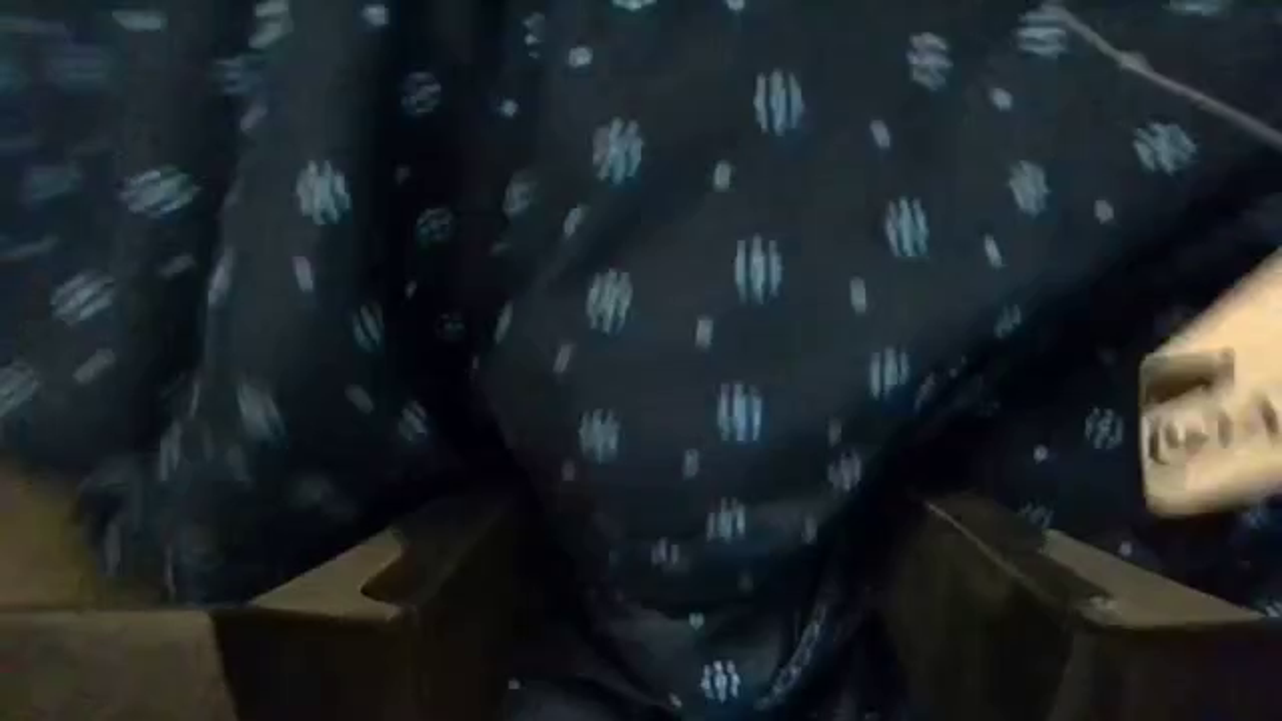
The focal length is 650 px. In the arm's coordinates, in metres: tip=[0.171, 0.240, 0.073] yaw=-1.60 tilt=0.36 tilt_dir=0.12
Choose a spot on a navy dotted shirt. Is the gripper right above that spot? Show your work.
Navy dotted shirt: at (742, 343)
Spot straight below the gripper: (705, 479)
Gap right in the image: about 0.003 m
Gap up in the image: about 0.021 m
Image right, in the arm's axes = (cos(yaw), sin(yaw)) = (cos(-1.60), sin(-1.60)) = (-0.029, -1.000)
Image up, in the arm's axes = (-sin(yaw), cos(yaw)) = (1.000, -0.029)
Move = gap right * image right + gap up * image up = 0.003 * (-0.029, -1.000) + 0.021 * (1.000, -0.029) = (0.021, -0.004) m
Goal = tip + move = (0.171, 0.240) + (0.021, -0.004) = (0.192, 0.236) m
Distance to move = sqrt(0.021^2 + (-0.004)^2) = 0.021 m
Lined up (within 0.02 m)? 0.021 >= 0.02, so no
